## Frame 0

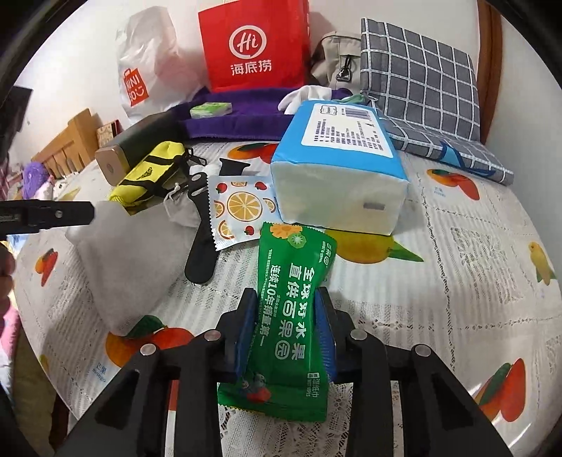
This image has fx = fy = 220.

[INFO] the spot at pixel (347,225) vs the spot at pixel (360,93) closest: the spot at pixel (347,225)
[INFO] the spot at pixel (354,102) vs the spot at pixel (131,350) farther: the spot at pixel (354,102)
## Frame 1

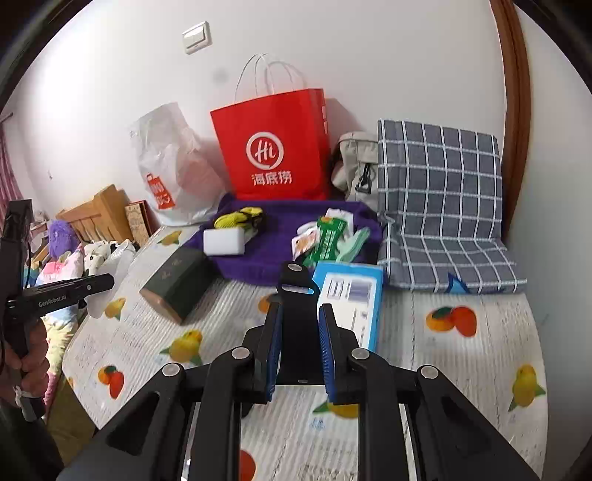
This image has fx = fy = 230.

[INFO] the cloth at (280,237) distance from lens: 45.9 centimeters
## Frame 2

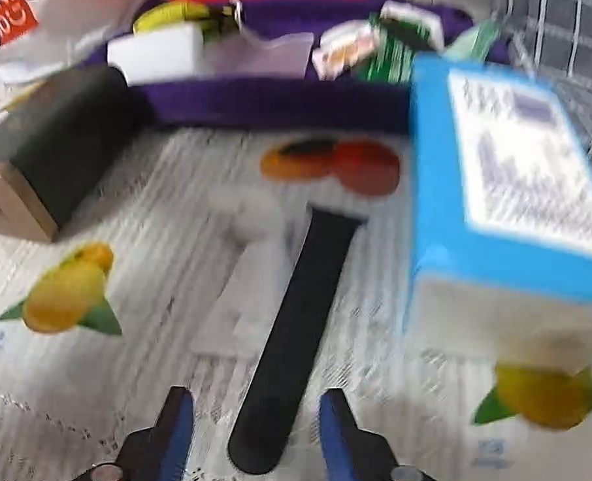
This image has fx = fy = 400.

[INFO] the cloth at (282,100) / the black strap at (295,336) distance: 15.5 centimeters
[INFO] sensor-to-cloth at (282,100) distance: 25.0 centimeters
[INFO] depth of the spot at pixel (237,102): 25.4 centimeters
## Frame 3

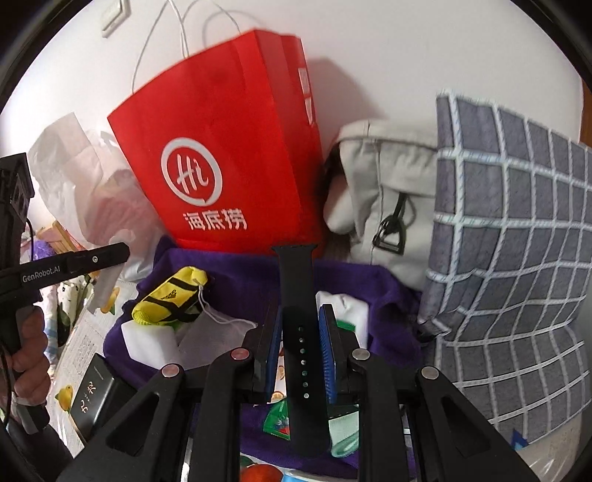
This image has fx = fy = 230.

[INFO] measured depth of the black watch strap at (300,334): 11.1 centimeters
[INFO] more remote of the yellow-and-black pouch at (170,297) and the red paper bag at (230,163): the yellow-and-black pouch
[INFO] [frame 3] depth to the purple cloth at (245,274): 28.9 centimeters
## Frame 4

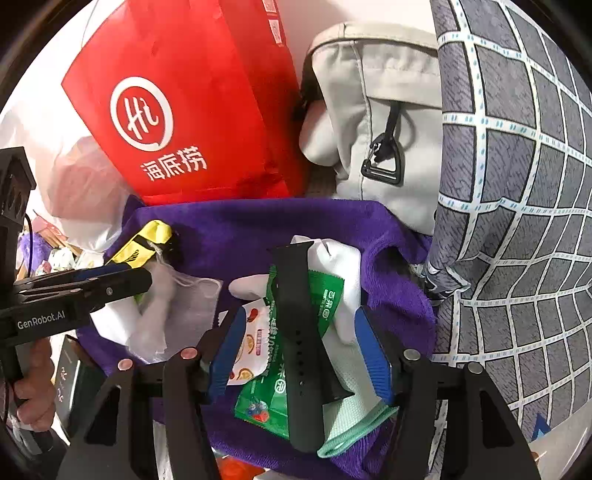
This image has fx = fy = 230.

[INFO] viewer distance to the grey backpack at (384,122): 13.6 centimeters
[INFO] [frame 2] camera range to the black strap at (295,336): 16.6 centimeters
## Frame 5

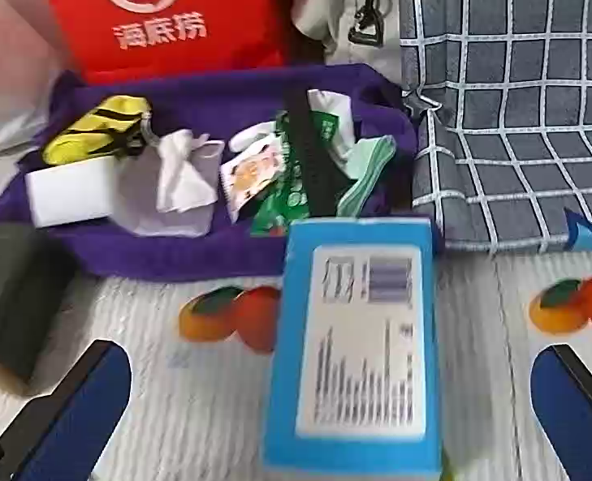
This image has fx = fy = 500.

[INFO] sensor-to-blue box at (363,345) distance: 26.1 centimeters
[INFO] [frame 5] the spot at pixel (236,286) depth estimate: 36.4 centimeters
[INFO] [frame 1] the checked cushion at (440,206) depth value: 35.2 centimeters
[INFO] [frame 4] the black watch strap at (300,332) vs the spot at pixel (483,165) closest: the spot at pixel (483,165)
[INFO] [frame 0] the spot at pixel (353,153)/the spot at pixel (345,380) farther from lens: the spot at pixel (353,153)
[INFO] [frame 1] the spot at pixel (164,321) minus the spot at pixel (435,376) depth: 27.6 centimeters
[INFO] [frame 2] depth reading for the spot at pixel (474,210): 12.9 centimeters
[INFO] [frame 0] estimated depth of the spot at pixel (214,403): 4.9 centimeters
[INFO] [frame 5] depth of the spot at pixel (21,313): 32.7 centimeters
